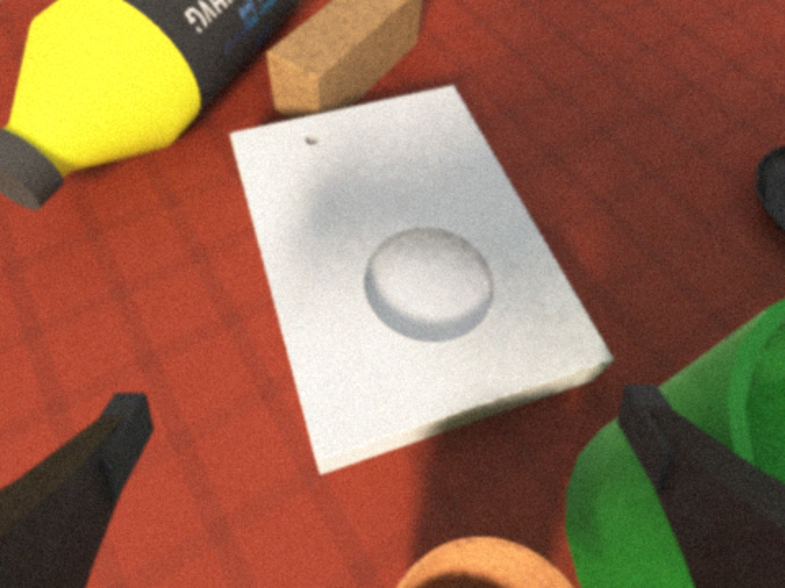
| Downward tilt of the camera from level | 62 deg |
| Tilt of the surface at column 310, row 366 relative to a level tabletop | 0 deg |
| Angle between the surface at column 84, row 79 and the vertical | 48 deg |
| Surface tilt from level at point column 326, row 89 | 90 deg |
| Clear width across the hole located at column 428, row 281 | 5 centimetres |
